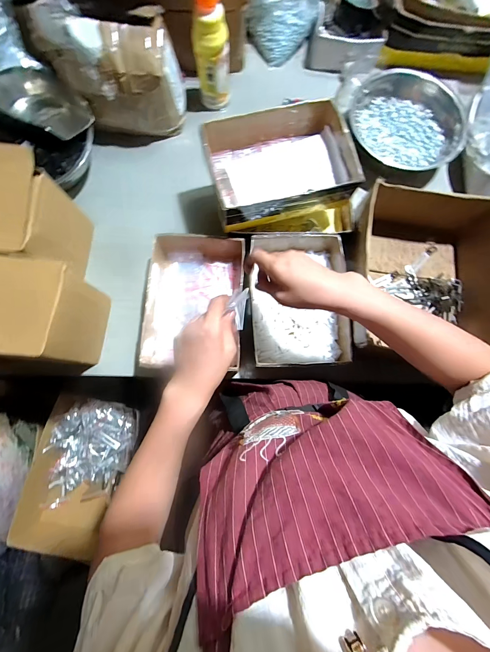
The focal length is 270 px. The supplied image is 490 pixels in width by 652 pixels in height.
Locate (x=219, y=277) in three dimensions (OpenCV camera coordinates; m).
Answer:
(-0.051, -0.100, 0.550)

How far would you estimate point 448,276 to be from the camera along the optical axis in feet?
1.85

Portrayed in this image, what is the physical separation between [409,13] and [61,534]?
1424 mm

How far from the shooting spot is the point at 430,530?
176 mm

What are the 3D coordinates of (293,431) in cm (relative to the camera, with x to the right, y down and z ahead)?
(5.4, 11.8, 30.1)

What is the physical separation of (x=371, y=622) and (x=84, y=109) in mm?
827

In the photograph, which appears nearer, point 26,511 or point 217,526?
point 217,526

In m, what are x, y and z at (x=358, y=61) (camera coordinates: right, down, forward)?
(0.256, -0.600, 0.611)

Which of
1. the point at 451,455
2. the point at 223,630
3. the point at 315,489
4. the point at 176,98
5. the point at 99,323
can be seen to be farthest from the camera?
the point at 176,98

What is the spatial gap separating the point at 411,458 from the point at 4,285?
1.762 ft

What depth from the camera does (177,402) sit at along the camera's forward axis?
1.066 feet

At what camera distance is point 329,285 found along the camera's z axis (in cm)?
33.6

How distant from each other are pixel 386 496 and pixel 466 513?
51mm

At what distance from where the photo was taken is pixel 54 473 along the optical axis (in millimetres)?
698

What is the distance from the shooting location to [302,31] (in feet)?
2.08

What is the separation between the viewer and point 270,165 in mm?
520

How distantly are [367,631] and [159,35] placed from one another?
788 mm

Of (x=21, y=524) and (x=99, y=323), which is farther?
(x=21, y=524)

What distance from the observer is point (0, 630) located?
648 millimetres

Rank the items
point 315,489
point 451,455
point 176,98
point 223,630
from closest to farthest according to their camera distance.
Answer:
point 223,630
point 315,489
point 451,455
point 176,98

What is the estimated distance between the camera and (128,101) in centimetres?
55.4

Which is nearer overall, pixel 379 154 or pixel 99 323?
pixel 99 323

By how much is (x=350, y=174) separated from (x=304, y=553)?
54.1 centimetres
